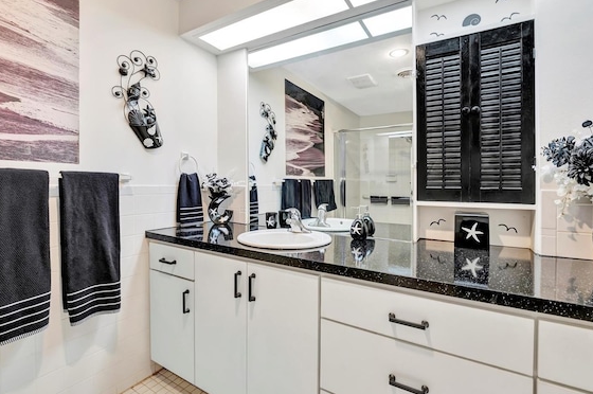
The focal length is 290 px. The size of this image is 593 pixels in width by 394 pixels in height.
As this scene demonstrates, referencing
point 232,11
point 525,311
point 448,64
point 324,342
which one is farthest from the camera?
point 232,11

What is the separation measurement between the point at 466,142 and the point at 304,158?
0.94 metres

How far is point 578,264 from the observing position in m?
1.10

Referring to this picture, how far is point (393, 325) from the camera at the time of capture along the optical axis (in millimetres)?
969

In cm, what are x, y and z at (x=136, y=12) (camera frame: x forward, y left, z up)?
(166, 95, 109)

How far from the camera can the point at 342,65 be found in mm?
1763

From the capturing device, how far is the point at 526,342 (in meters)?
0.79

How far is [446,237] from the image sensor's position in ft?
4.86

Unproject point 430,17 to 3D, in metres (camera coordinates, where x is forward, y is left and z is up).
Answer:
(1.45, -0.68, 0.92)

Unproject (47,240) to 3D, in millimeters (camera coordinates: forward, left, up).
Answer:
(1249, 1081, -188)

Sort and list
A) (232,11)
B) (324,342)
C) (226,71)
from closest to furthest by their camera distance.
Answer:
(324,342)
(232,11)
(226,71)

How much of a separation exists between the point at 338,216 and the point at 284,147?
618mm

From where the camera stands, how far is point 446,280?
91 centimetres

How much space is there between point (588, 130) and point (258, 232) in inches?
60.3

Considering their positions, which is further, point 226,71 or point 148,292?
point 226,71

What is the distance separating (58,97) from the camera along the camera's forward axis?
4.41ft

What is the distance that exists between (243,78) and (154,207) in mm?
1066

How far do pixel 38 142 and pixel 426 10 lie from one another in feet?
6.44

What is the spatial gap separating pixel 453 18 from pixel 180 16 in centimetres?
165

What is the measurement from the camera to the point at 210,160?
2127mm

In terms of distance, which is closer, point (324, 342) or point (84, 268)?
point (324, 342)

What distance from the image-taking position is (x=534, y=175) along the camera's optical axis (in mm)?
1225

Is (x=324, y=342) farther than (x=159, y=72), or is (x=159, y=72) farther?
(x=159, y=72)
